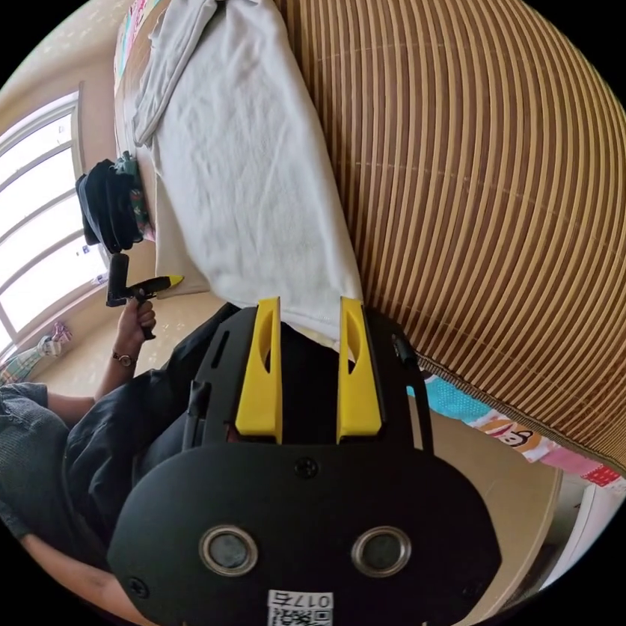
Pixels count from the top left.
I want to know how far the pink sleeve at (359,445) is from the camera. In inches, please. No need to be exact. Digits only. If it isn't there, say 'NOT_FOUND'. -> NOT_FOUND
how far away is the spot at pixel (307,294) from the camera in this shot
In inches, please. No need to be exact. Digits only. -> 8
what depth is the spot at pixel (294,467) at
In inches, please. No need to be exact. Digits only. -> 2
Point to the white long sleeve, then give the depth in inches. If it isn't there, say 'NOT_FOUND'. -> (246,164), 7 inches
